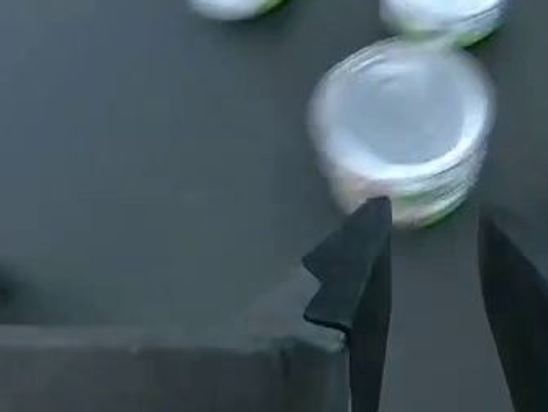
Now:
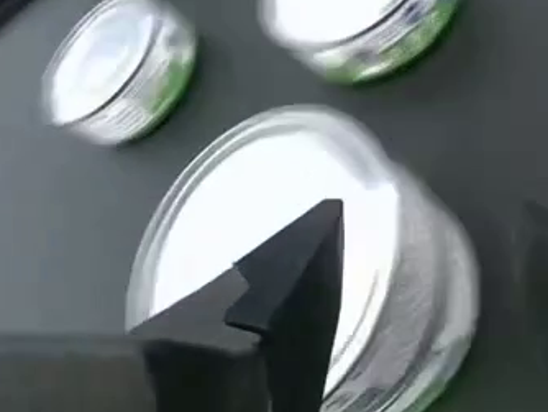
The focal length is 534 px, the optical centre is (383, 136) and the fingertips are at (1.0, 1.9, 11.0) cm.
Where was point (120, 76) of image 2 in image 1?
out of view
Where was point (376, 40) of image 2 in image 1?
[453, 28]
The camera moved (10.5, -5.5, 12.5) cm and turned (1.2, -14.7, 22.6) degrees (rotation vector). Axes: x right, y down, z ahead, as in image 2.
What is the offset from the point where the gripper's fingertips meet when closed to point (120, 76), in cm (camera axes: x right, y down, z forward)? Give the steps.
Match in image 1: out of view, so can't triangulate
Depth by eye ≈ 26.9 cm
Right of the camera = (x − centre x) × depth / focal length = (120 − 383) × 26.9 / 534 = -13.2 cm
Down from the camera = (y − centre y) × depth / focal length = (76 − 136) × 26.9 / 534 = -3.0 cm
From the fingertips = (right, down, depth) − fingertips = (-13.2, -3.0, 26.9) − (1.0, 1.9, 11.0) = (-14.2, -4.9, 15.9) cm
Between the fingers? no
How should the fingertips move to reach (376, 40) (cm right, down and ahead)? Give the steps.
Match in image 1: (453, 28)
Lens distortion: small
With the camera's turn undone = (453, 28) rotated by (-1.2, 14.7, -22.6) degrees = (547, -14)
Parallax in x = 547 − 376 = 171 px
Pixels from centre = 547 − 383 = 164 px
Depth = (focal length × move right − pixels from centre × move ahead) / parallax = (534 × 10.5 − 164 × 12.5) / 171 = (5607 − 2050) / 171 = 3557 / 171 = 20.8 cm
Right of the camera = (x − centre x) × depth / focal length = (376 − 383) × 20.8 / 534 = -0.3 cm
Down from the camera = (y − centre y) × depth / focal length = (40 − 136) × 20.8 / 534 = -3.7 cm
From the fingertips = (right, down, depth) − fingertips = (-0.3, -3.7, 20.8) − (1.0, 1.9, 11.0) = (-1.3, -5.6, 9.8) cm
Between the fingers? no
